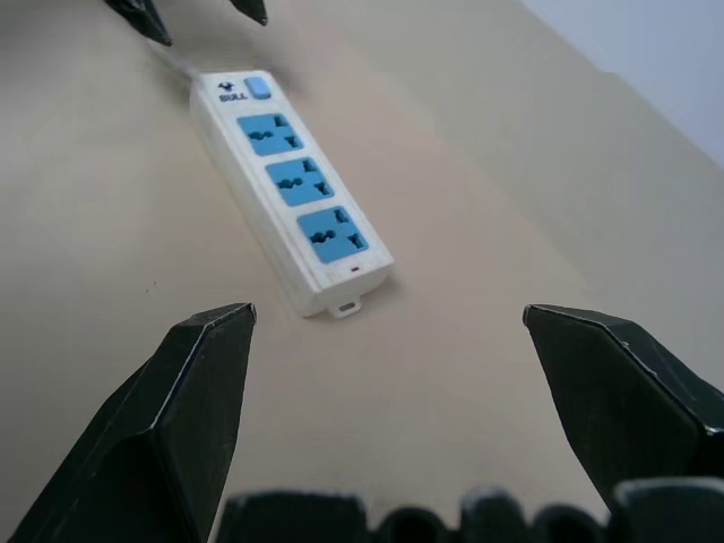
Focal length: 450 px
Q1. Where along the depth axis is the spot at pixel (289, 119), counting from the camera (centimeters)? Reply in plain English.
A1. Seen from the camera, the spot at pixel (289, 119) lies at a depth of 29.0 cm.

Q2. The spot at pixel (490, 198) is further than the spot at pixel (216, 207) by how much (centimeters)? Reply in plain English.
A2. The depth offset of the spot at pixel (490, 198) relative to the spot at pixel (216, 207) is 10.1 cm.

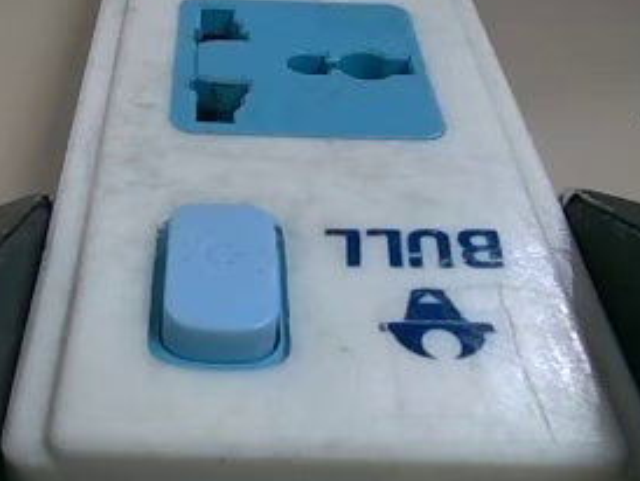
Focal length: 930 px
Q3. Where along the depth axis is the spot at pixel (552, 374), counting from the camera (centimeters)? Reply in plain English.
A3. Seen from the camera, the spot at pixel (552, 374) lies at a depth of 8.4 cm.

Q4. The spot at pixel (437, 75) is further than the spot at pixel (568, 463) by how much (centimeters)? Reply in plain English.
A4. The depth offset of the spot at pixel (437, 75) relative to the spot at pixel (568, 463) is 4.2 cm.

